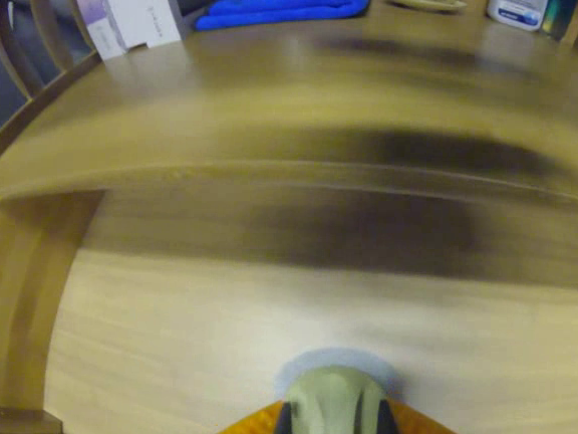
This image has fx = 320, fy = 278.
3D distance between the cup located at x=336, y=433 and the open drawer located at x=340, y=314	9.1 centimetres
farther from camera (the open drawer located at x=340, y=314 vs the countertop located at x=330, y=113)	the open drawer
lens-to-cup located at x=336, y=433 distance	9.7 centimetres
point x=131, y=213 observed depth	25.9 centimetres
d_depth(point x=242, y=62, point x=103, y=153)	2.8 centimetres
point x=348, y=120 distance from viewpoint	10.9 centimetres
